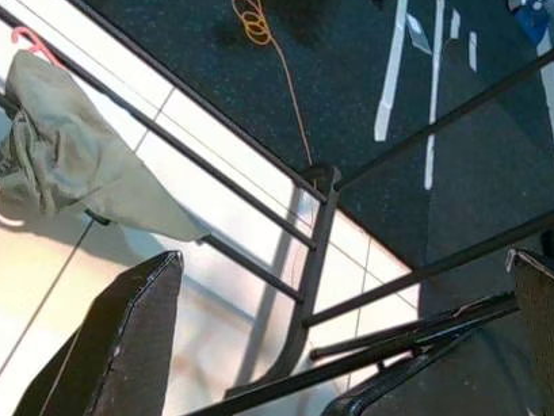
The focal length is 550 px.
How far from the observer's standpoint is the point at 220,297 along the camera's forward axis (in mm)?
971

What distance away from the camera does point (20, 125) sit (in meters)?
0.678

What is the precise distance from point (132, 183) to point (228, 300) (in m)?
0.317

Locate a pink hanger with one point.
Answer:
(34,38)

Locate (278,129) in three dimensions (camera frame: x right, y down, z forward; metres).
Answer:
(0.003, -0.174, 1.220)

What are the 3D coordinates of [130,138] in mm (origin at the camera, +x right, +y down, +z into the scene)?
(-249, -118, 949)

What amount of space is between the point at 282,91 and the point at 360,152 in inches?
10.51

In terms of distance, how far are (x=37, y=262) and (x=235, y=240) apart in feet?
1.189

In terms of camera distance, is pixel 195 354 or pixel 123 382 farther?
pixel 195 354

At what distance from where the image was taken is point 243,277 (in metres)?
1.021

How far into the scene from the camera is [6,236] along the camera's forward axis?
758 mm

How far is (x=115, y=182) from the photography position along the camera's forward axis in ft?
2.427

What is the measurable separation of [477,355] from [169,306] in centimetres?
63.9

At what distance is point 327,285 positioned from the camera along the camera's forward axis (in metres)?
1.165

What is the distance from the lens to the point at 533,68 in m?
0.809

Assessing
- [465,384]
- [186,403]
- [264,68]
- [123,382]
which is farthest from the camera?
[264,68]

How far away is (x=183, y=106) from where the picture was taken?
1.073 metres

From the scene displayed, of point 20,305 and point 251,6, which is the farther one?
point 251,6
